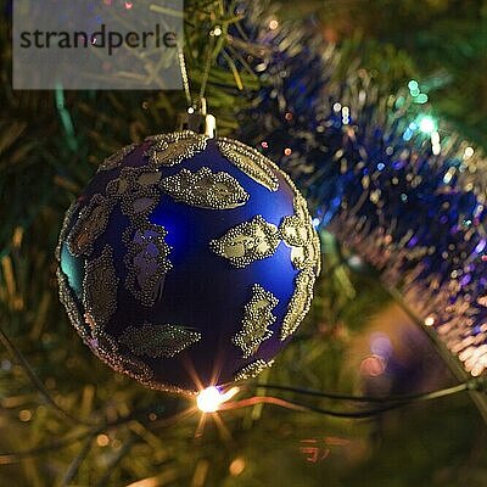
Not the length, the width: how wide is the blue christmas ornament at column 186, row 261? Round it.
Approx. 0.09 m
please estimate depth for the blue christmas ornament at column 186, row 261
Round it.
Approx. 0.49 m
